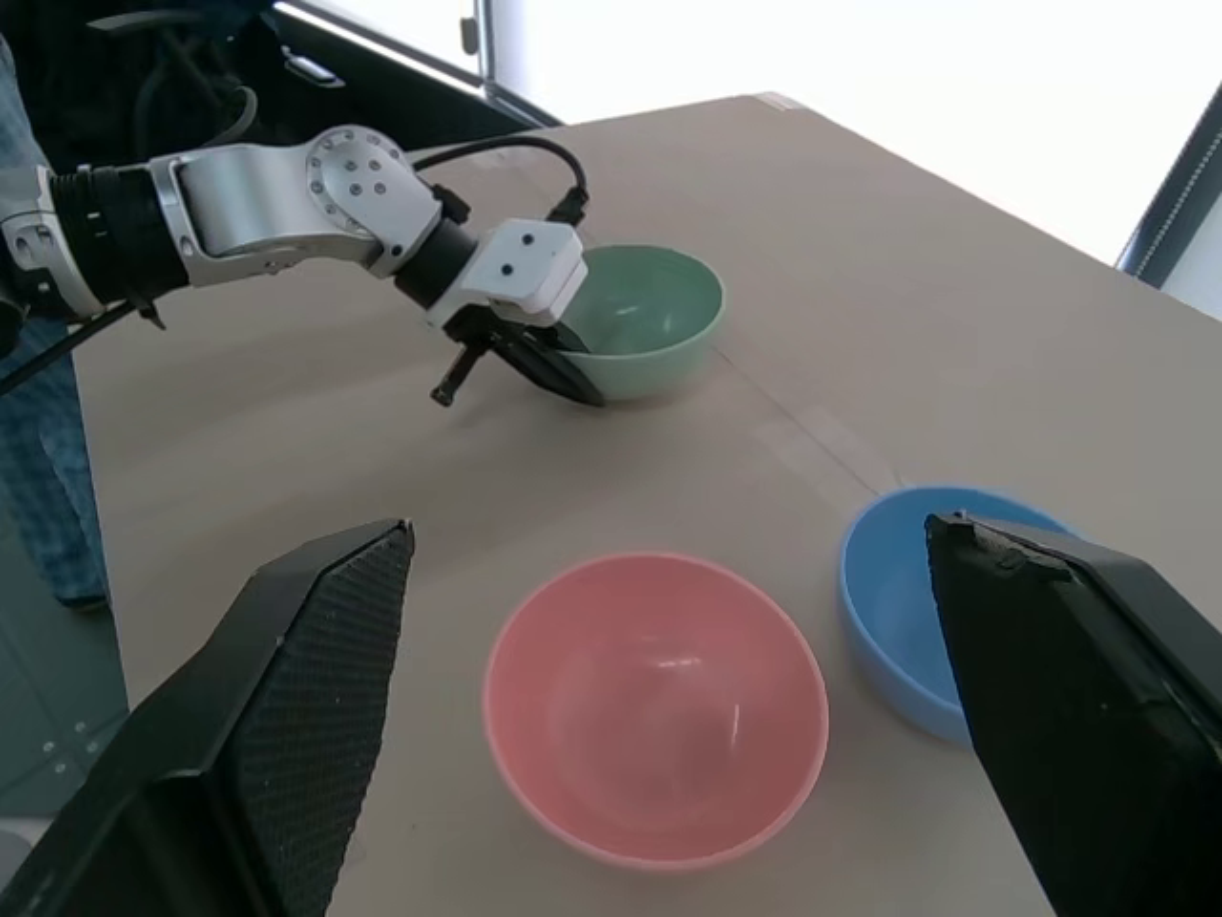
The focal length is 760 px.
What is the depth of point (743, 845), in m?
0.25
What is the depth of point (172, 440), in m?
0.44
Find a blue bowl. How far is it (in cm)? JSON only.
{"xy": [884, 568], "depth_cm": 36.3}
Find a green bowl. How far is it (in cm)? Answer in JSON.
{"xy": [646, 310], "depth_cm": 51.9}
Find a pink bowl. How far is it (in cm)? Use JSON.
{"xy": [655, 698], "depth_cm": 33.7}
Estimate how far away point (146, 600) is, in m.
0.36
